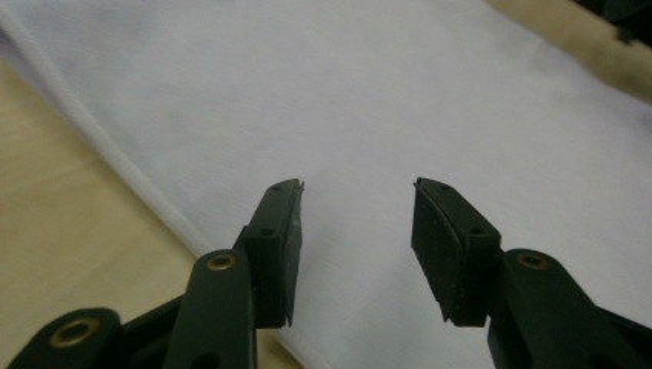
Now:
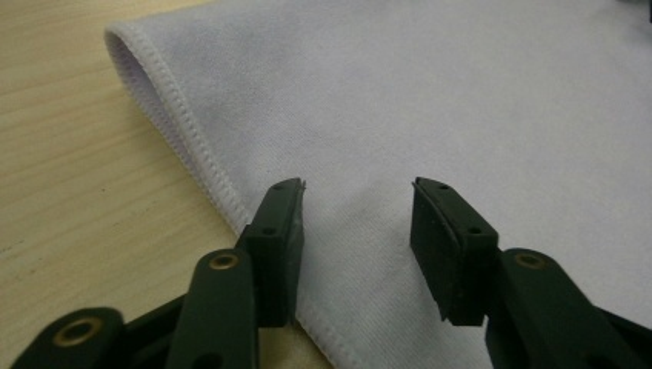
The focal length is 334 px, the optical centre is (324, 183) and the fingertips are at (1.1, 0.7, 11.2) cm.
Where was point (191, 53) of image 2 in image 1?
[48, 21]
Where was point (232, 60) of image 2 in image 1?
[88, 29]
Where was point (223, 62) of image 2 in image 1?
[79, 28]
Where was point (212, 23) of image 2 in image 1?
[69, 2]
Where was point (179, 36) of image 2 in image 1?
[35, 6]
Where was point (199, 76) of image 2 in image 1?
[58, 37]
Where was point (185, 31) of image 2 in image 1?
[41, 3]
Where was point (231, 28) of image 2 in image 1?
[85, 5]
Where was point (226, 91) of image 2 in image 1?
[85, 50]
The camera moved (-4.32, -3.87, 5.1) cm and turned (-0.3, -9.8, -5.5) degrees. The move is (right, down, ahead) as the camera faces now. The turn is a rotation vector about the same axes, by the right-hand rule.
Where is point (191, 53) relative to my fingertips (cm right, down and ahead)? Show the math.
Match in image 1: (48, 21)
Lens distortion: small
With the camera's turn undone = (48, 21) rotated by (0.3, 9.8, 5.5) degrees = (147, 16)
Disparity in x = 147 - 191 = -44 px
Pixels from centre = 147 - 324 = -177 px
Depth = (focal length × move right - pixels from centre × move ahead) / disparity = (334 × (-4.32) - (-177) × 5.1) / (-44) = (-1442.88 - (-902.7)) / (-44) = -540.18 / (-44) = 12.3 cm
Right of the camera = (x - centre x) × depth / focal length = (191 - 324) × 12.3 / 334 = -4.9 cm
Down from the camera = (y - centre y) × depth / focal length = (53 - 183) × 12.3 / 334 = -4.8 cm
From the fingertips = (right, down, depth) - fingertips = (-4.9, -4.8, 12.3) - (1.1, 0.7, 11.2) = (-6.0, -5.5, 1.1) cm
If I closed now, would that point be between the fingertips? no
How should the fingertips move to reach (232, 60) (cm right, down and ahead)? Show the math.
Match in image 1: (88, 29)
Lens distortion: small
With the camera's turn undone = (88, 29) rotated by (0.3, 9.8, 5.5) degrees = (178, 24)
Disparity in x = 178 - 232 = -54 px
Pixels from centre = 178 - 324 = -146 px
Depth = (focal length × move right - pixels from centre × move ahead) / disparity = (334 × (-4.32) - (-146) × 5.1) / (-54) = (-1442.88 - (-744.6)) / (-54) = -698.28 / (-54) = 12.9 cm
Right of the camera = (x - centre x) × depth / focal length = (232 - 324) × 12.9 / 334 = -3.6 cm
Down from the camera = (y - centre y) × depth / focal length = (60 - 183) × 12.9 / 334 = -4.8 cm
From the fingertips = (right, down, depth) - fingertips = (-3.6, -4.8, 12.9) - (1.1, 0.7, 11.2) = (-4.7, -5.5, 1.7) cm
If I closed now, would that point be between the fingertips? no
